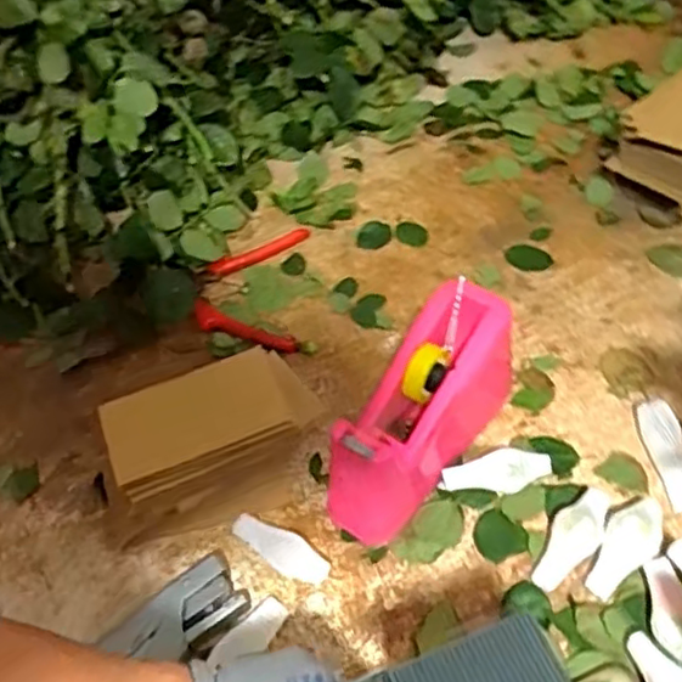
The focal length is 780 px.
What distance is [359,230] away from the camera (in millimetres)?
822

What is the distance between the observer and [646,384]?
26.88 inches

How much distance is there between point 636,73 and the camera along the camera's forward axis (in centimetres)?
93.6

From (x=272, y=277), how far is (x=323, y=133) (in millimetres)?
215

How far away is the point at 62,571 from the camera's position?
62.3cm

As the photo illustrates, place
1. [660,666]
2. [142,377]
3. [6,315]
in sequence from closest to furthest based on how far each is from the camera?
1. [660,666]
2. [142,377]
3. [6,315]

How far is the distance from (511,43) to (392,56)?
194 millimetres

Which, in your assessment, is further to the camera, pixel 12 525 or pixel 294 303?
pixel 294 303

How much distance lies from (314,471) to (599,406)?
0.253 metres

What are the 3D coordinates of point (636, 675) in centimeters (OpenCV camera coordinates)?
(19.8, 22.4, 52.7)

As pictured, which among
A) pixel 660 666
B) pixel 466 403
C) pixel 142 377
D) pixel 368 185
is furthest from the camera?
pixel 368 185

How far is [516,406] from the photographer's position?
688 mm

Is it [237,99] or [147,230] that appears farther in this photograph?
[237,99]

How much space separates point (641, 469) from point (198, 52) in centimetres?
64.5

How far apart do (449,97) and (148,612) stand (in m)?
0.688

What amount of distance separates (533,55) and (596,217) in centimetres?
32.3

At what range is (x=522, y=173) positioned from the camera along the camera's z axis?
0.855m

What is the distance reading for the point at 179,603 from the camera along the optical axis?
57.0 cm

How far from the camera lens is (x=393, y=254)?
2.622 ft

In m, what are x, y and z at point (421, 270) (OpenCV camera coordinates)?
(0.080, -0.071, 0.779)

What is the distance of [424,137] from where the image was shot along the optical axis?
912 millimetres

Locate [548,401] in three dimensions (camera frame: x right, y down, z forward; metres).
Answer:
(0.183, 0.053, 0.688)

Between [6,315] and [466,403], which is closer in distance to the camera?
[466,403]
